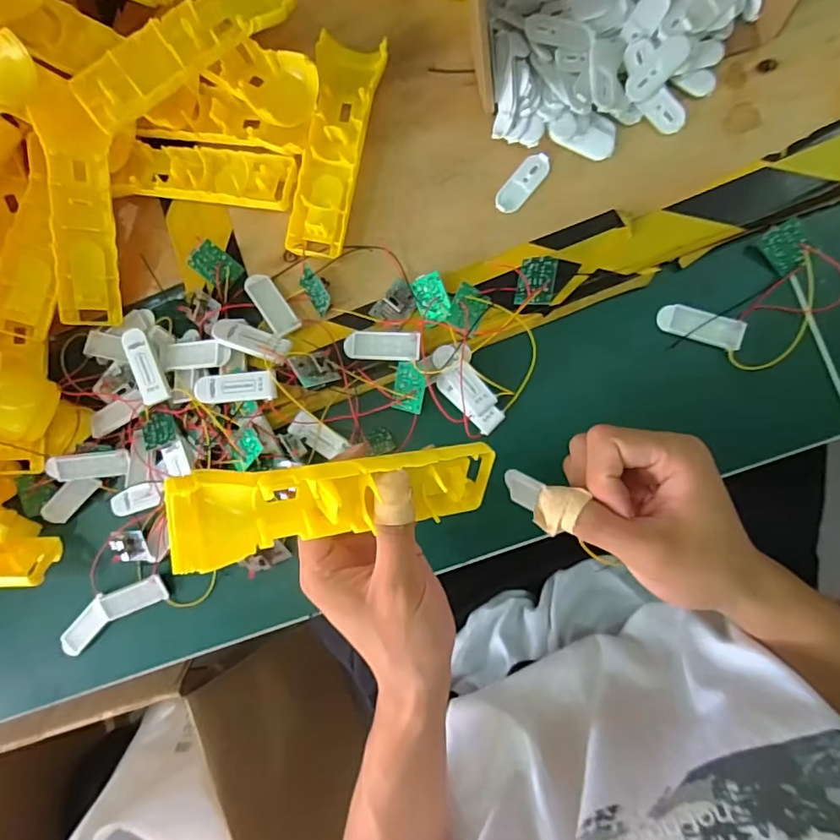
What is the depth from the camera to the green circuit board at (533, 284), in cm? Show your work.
Edges: (536, 256), (536, 305)
Actual span across the line of sight ≈ 3.4 cm
Span in pixels = 305 - 256 = 49 px
Focal length ≈ 530 px
Depth = focal length · actual span / span in pixels = 530 · 3.4 / 49 = 36.8 cm
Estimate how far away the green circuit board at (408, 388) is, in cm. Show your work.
Edges: (413, 363), (405, 412)
Actual span across the line of sight ≈ 3.7 cm
Span in pixels = √((413 - 405)² + (412 - 363)²) = 50 px
Depth = focal length · actual span / span in pixels = 530 · 3.7 / 50 = 39.2 cm
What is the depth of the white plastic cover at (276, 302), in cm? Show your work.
Edges: (250, 275), (291, 333)
Actual span across the line of sight ≈ 5.3 cm
Span in pixels = √((291 - 250)² + (333 - 275)²) = 71 px
Depth = focal length · actual span / span in pixels = 530 · 5.3 / 71 = 39.6 cm
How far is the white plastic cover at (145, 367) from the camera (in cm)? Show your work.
Edges: (130, 328), (159, 403)
Actual span across the line of sight ≈ 6.1 cm
Span in pixels = √((159 - 130)² + (403 - 328)²) = 80 px
Depth = focal length · actual span / span in pixels = 530 · 6.1 / 80 = 40.4 cm
